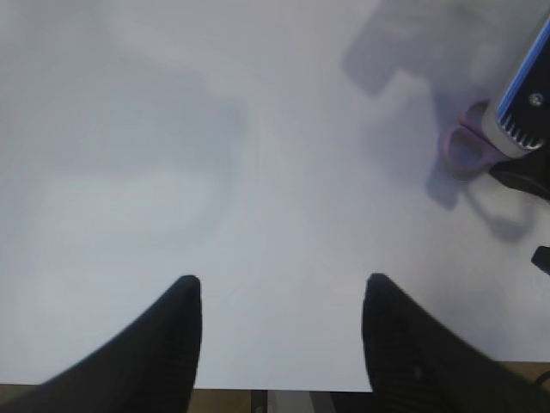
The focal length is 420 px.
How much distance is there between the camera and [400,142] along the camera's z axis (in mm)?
295

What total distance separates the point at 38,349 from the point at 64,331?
0.021 m

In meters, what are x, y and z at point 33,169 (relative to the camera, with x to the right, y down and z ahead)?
(-0.159, -0.016, 0.280)

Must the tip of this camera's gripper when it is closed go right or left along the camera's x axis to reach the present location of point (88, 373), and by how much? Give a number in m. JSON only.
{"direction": "left", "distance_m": 0.034}

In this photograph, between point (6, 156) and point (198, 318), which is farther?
point (6, 156)

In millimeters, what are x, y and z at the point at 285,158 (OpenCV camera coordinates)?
(7, -23, 291)

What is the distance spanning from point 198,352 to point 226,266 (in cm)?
18.1

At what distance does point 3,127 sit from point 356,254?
0.250 meters

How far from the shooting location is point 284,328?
0.982ft

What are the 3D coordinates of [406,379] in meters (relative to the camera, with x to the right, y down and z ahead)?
(0.027, 0.038, 0.088)

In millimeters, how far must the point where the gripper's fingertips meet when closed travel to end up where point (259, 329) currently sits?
189

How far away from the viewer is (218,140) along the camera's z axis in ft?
0.940

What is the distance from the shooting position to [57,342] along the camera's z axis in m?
0.288

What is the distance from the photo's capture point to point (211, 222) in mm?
290

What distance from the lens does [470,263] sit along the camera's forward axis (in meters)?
0.305

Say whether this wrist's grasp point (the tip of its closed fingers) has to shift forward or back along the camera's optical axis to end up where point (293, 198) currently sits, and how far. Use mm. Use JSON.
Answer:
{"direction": "forward", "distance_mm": 173}

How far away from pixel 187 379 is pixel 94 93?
230 mm

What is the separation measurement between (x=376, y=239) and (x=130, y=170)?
0.176 m

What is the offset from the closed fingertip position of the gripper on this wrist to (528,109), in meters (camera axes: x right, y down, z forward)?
(0.119, -0.075, 0.085)

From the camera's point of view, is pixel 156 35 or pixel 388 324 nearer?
pixel 388 324

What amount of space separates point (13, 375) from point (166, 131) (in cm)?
19.5

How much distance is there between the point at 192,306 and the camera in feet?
0.341

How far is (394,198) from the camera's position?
298 millimetres

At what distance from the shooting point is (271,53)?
11.23 inches
